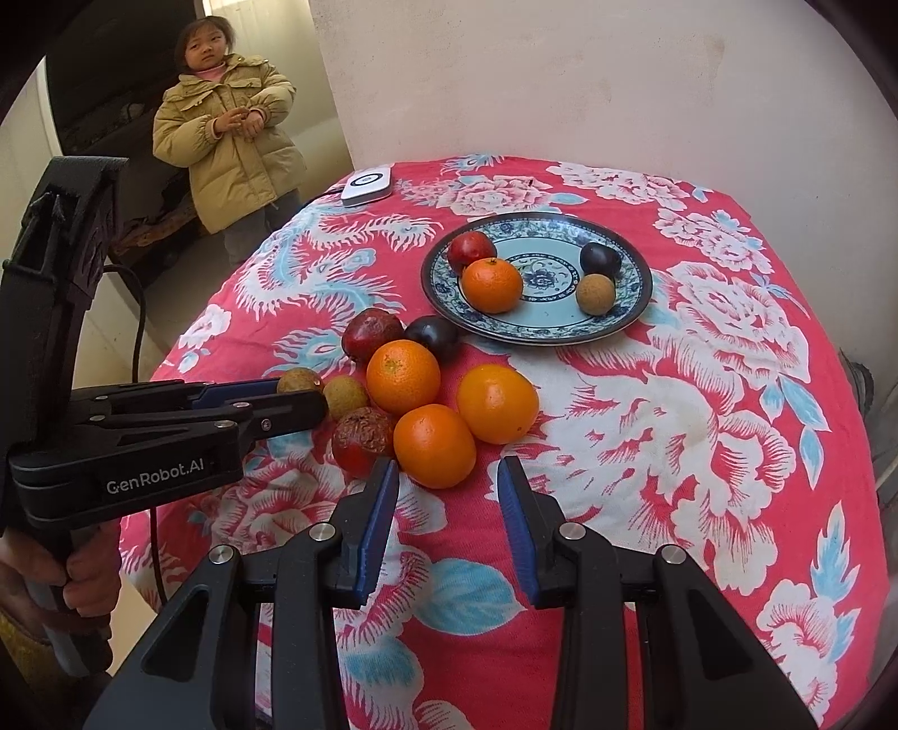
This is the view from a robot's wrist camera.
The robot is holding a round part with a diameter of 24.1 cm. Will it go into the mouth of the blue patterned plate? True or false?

false

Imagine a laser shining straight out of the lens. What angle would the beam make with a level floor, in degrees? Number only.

49

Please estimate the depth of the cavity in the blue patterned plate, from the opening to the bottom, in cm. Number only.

1.2

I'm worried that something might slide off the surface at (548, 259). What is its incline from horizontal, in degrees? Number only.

1

